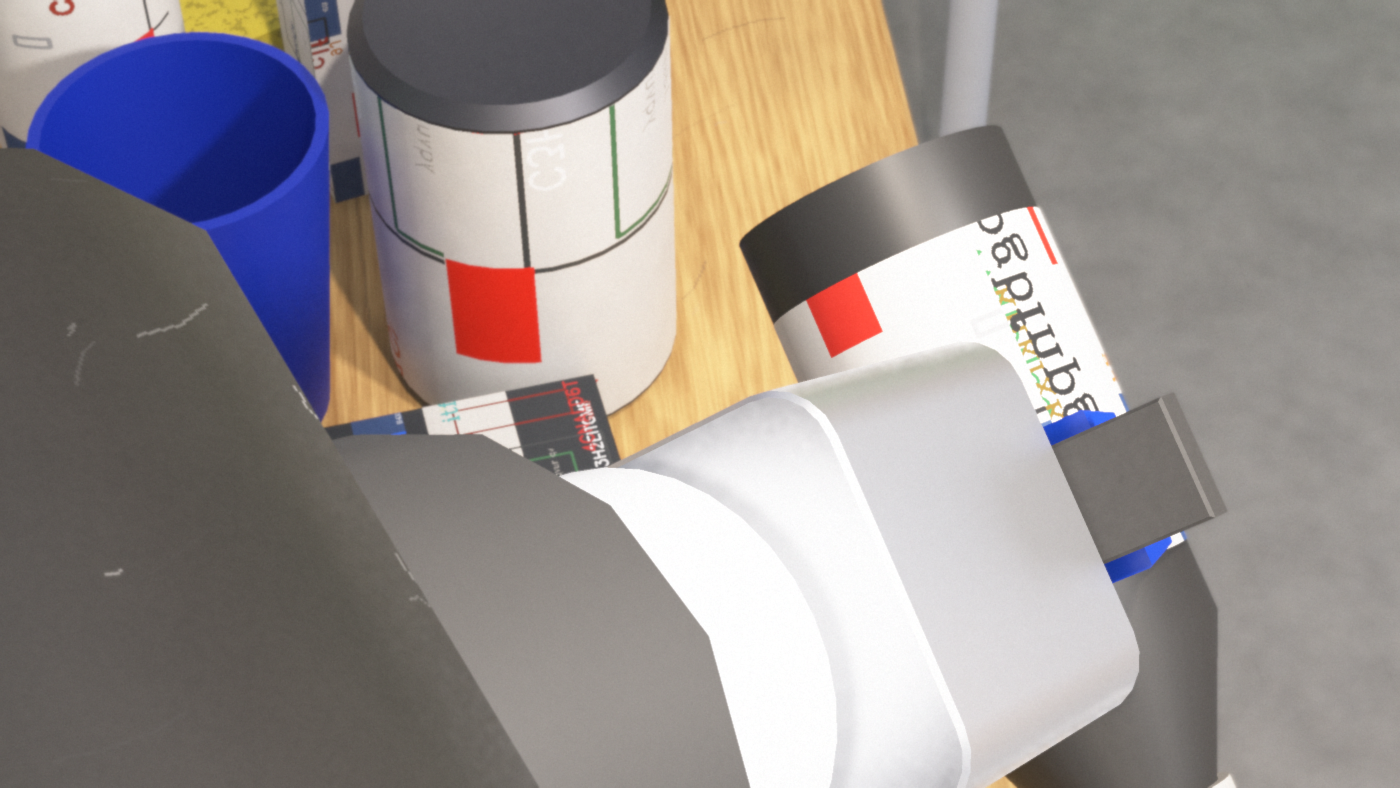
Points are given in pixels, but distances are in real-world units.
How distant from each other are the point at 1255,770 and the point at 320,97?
1.01 m

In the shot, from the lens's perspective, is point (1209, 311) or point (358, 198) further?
point (1209, 311)

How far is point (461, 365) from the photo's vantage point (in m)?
0.63

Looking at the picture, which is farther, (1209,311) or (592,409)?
(1209,311)

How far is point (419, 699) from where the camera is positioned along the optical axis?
0.21m

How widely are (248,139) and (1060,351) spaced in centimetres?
27.9

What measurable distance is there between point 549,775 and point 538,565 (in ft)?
0.08

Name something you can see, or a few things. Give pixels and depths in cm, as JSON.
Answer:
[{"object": "can", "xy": [520, 190], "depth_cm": 58.6}]

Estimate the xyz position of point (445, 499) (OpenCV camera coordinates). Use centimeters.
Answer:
(-2.6, 1.1, 26.5)

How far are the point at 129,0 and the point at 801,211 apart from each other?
281mm

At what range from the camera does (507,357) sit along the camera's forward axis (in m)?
0.63

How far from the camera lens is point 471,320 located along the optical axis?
2.034 feet

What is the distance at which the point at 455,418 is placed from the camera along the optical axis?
0.62m

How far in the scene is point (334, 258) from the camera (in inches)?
27.41

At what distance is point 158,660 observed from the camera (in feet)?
0.65

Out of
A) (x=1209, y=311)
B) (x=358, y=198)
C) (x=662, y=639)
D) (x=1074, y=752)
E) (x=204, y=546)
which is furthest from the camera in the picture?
(x=1209, y=311)

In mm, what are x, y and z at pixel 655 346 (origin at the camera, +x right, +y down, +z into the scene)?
(-11, -12, 652)

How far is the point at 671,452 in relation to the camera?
0.32 metres
